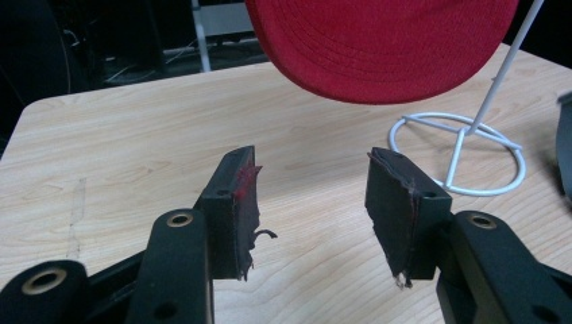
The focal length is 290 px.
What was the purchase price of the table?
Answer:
The purchase price of the table cannot be determined from the photograph.
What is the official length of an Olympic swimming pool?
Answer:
An Olympic swimming pool is officially 50 meters long.
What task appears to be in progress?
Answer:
Possibly placing or retrieving a cap on a stand.
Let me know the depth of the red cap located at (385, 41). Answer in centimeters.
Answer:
roughly 16.4 cm
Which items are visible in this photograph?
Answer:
The photograph shows a red cap, a white wire stand, a light wooden table, a partly visible dark gray object at the right edge, and the two black fingers of a gripper.
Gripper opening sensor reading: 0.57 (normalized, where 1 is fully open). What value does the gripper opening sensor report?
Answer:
The gripper opening sensor reports a normalized value of 0.57.
